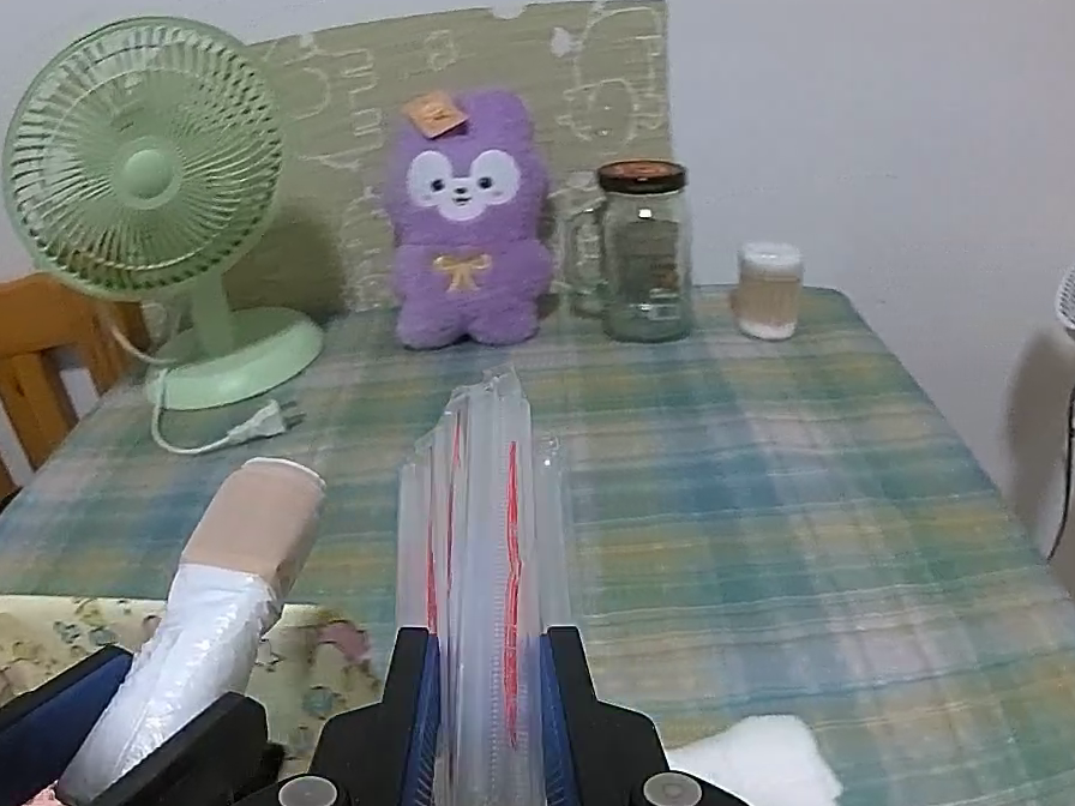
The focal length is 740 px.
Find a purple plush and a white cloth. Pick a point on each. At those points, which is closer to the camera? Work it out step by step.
Purple plush: at (466, 193), depth ≈ 57.7 cm
White cloth: at (766, 762), depth ≈ 24.5 cm
Comparison: 24.5 < 57.7
Closer: white cloth
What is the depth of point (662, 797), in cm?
7.7
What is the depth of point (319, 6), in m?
0.561
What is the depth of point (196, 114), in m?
0.448
